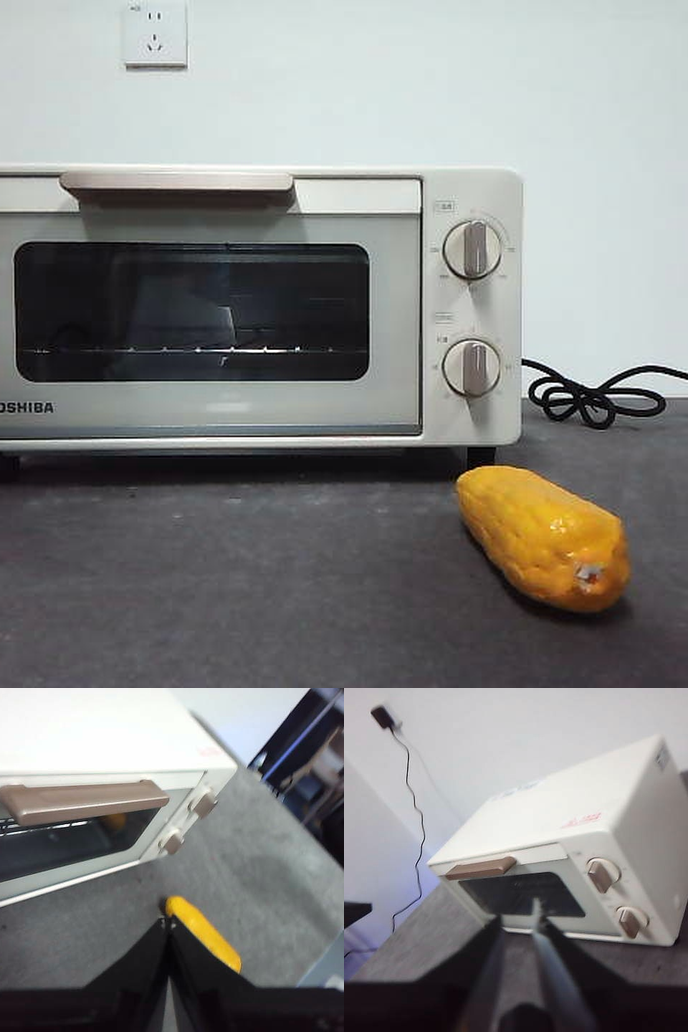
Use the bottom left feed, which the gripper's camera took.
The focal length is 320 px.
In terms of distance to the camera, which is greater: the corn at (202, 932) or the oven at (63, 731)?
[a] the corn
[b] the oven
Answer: a
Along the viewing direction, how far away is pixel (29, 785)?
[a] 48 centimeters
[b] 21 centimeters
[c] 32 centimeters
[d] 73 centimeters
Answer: b
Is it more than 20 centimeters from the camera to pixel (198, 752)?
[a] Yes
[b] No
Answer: a
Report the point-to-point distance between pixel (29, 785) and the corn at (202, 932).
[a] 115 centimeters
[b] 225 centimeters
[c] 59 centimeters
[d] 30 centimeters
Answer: d
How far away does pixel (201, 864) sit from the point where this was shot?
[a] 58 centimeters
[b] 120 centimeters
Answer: a
